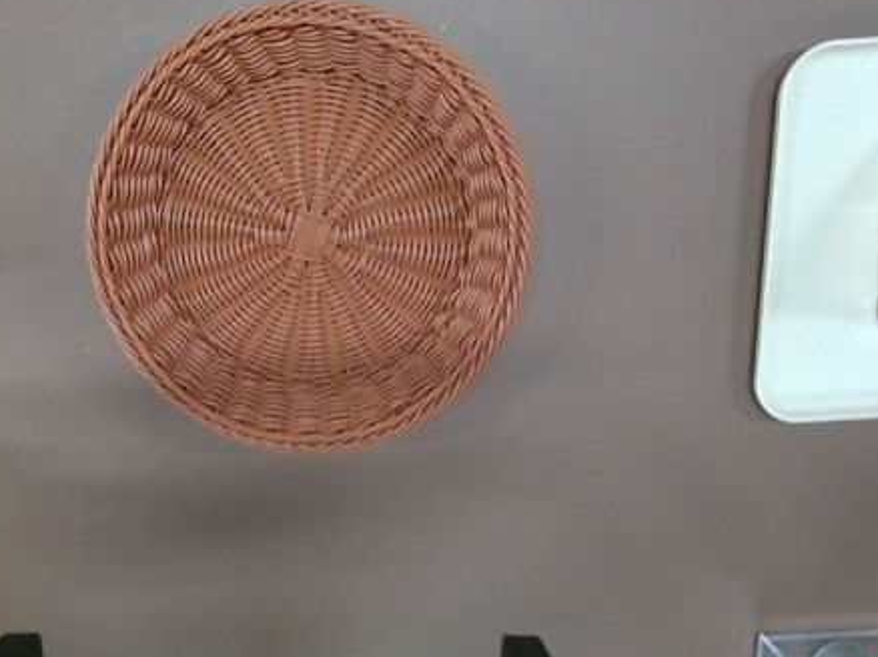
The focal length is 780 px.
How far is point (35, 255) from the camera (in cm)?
57.3
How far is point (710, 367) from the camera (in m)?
0.584
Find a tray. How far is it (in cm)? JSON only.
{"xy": [824, 231], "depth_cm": 55.2}
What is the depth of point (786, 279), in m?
0.562
